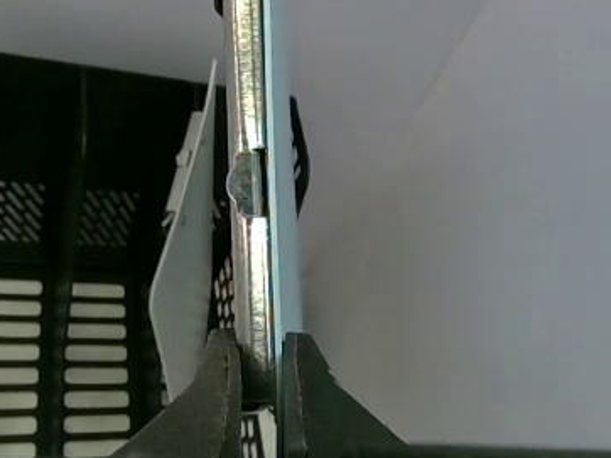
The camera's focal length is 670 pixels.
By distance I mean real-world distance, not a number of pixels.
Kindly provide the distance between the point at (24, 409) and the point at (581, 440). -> Somewhere around 45.1 centimetres.
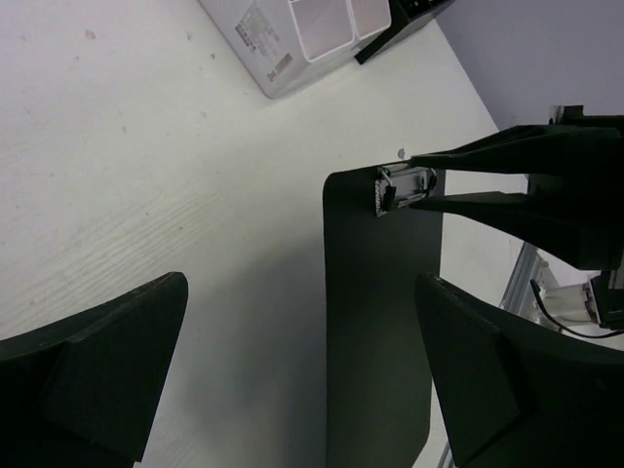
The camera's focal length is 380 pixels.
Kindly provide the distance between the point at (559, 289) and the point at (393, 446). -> Somewhere around 48.4 centimetres.
